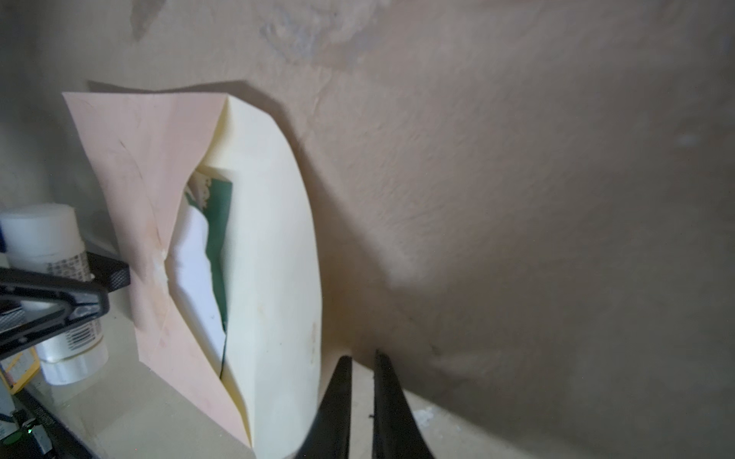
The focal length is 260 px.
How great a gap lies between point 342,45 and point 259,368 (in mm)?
127

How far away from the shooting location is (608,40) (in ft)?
0.180

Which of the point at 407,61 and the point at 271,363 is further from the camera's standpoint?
the point at 271,363

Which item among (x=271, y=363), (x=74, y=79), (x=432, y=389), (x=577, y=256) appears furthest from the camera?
(x=74, y=79)

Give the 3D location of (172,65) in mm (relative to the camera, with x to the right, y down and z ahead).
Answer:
(-80, -63, 108)

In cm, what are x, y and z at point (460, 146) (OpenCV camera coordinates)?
(2.7, -2.0, 7.1)

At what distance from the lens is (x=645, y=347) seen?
64 millimetres

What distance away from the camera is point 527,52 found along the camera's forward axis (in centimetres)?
6.1

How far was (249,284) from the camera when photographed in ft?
0.367

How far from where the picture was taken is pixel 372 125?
0.260ft

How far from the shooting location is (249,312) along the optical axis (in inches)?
4.54

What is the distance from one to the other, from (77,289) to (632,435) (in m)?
0.222

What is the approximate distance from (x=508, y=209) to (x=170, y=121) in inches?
5.32

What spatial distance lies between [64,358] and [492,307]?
0.209 meters

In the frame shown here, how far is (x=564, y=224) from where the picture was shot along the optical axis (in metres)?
0.065

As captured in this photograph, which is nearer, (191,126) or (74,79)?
(191,126)

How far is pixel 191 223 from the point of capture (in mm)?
119

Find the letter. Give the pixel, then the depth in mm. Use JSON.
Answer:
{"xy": [195, 271], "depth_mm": 126}
